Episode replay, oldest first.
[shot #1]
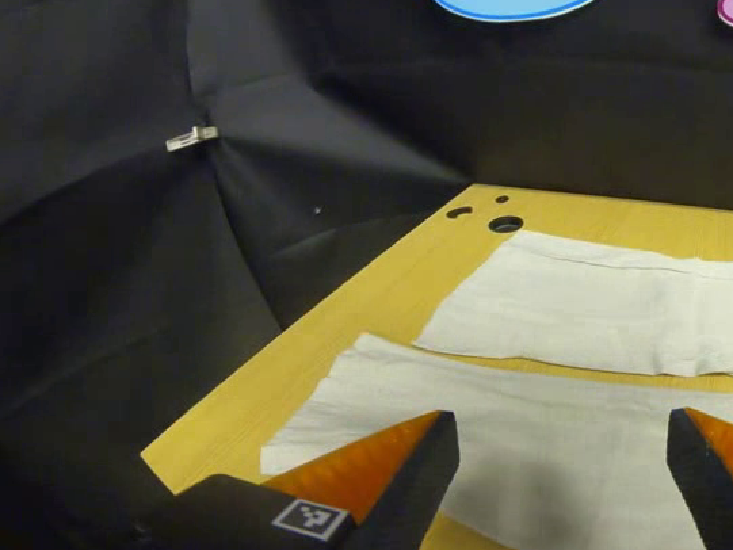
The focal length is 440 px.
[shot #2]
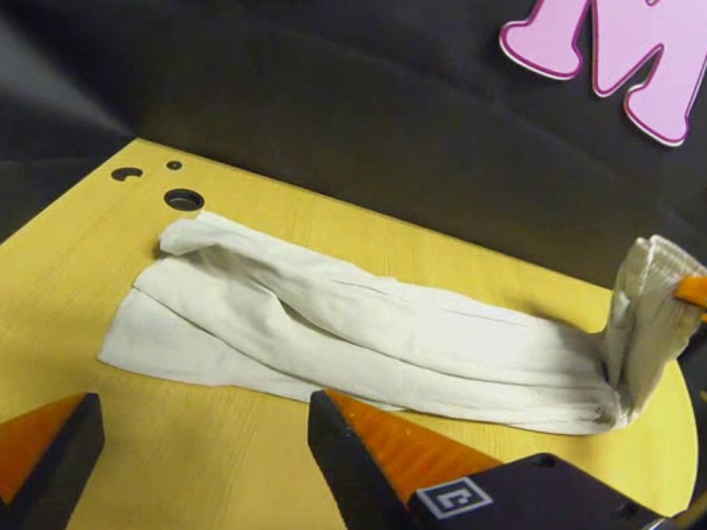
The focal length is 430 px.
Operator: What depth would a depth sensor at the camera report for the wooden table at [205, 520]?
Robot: It's 24.6 cm away.
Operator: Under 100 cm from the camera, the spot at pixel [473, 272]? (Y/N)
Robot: Y
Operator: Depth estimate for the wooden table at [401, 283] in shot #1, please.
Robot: The camera is 57.5 cm from the wooden table at [401, 283] in shot #1.
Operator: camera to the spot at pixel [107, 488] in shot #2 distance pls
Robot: Its depth is about 22.9 cm.
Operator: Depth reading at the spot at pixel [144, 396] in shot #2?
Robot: About 30.1 cm from the camera.
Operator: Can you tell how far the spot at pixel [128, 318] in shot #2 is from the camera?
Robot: The camera is 34.7 cm from the spot at pixel [128, 318] in shot #2.
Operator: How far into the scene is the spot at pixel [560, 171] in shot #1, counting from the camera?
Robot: Somewhere near 60.8 cm.
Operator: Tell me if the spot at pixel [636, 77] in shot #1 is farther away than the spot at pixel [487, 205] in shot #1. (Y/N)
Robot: N
